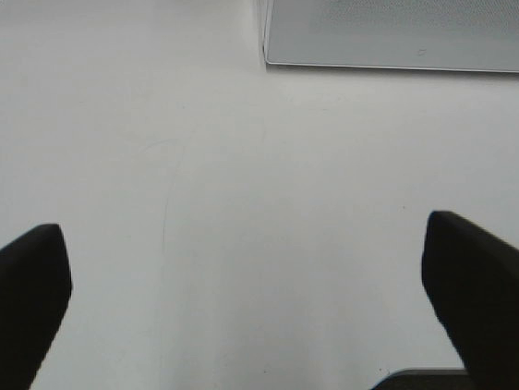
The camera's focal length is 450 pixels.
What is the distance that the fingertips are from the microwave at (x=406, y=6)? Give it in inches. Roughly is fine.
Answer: Roughly 17 inches.
